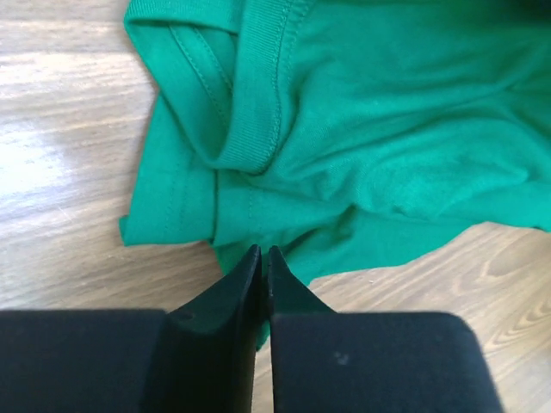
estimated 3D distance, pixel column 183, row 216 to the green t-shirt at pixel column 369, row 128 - 9.8 cm
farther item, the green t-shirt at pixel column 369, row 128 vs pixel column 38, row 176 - The green t-shirt at pixel column 369, row 128
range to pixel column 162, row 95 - 13.7 cm
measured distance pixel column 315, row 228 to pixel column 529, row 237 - 21.5 cm
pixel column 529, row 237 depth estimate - 28.0 cm
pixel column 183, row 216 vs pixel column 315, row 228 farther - Pixel column 315, row 228
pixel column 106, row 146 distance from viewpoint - 13.3 cm
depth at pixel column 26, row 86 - 11.9 cm
